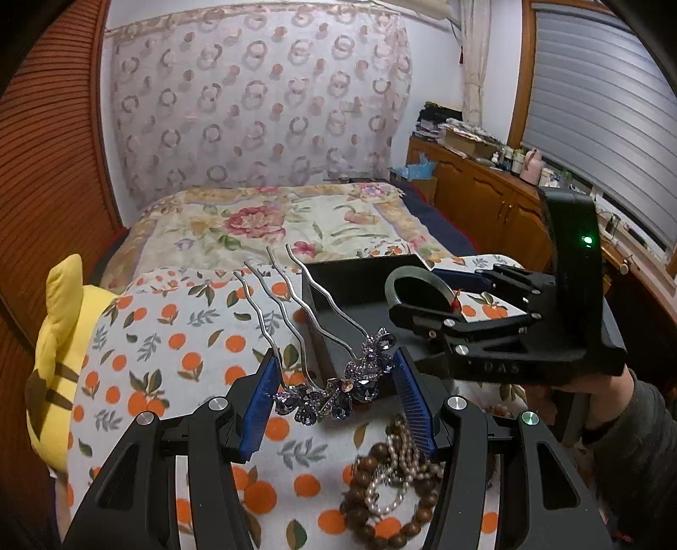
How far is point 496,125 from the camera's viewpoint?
57.78 inches

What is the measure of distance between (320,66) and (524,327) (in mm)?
2063

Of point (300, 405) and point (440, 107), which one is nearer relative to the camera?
point (300, 405)

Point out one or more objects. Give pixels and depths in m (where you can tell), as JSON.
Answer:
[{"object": "floral bedspread", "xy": [262, 229], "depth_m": 0.958}, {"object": "three-pronged silver hair comb", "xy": [334, 389], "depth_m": 0.107}, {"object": "yellow plush toy", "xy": [55, 364]}]

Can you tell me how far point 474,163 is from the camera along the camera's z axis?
1.39m

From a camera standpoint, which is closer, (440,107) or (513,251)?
(513,251)

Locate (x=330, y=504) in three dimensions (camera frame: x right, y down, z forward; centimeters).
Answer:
(-0.5, 15.6, 13.9)

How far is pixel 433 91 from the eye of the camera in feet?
5.49

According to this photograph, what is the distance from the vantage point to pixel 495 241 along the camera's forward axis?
1381mm

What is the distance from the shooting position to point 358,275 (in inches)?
10.70

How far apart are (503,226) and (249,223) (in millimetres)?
1383

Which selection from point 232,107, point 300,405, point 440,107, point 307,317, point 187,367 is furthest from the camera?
point 440,107

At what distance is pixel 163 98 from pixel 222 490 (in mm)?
2128

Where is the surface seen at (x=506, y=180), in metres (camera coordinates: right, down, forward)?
(0.989, -0.633, 1.200)

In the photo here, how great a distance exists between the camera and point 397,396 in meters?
0.21

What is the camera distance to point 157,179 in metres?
1.51

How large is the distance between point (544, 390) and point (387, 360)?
0.14 metres

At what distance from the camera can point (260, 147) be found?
1.68 m
